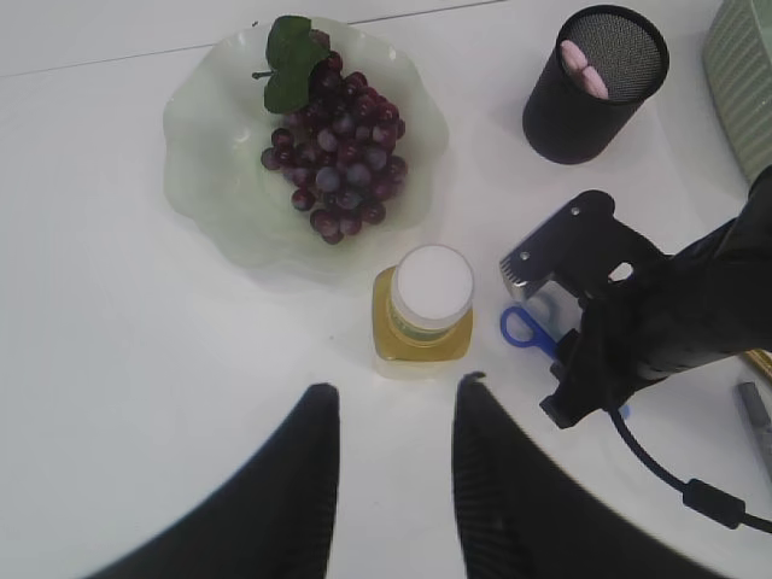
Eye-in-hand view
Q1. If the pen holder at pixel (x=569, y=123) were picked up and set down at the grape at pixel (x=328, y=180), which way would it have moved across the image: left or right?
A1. left

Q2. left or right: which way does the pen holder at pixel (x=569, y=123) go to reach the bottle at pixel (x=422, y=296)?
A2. left

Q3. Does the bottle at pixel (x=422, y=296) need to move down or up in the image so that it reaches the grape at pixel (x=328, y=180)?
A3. up

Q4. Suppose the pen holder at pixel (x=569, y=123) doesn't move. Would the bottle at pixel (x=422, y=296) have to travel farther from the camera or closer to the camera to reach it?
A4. farther

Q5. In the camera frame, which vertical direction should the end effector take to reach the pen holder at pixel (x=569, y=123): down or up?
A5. up

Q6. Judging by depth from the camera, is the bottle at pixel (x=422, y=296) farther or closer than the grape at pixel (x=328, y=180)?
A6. closer

